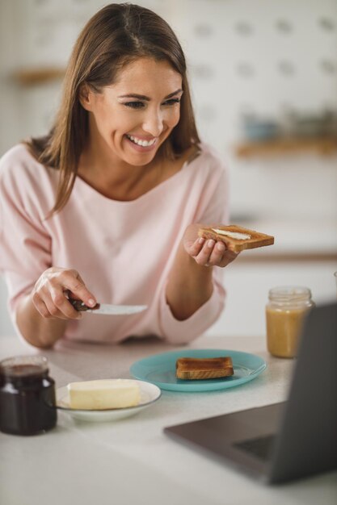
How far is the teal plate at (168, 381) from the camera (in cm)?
169.1
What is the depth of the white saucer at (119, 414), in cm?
147.8
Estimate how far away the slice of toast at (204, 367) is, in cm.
164.4
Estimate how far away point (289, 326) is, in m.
1.781
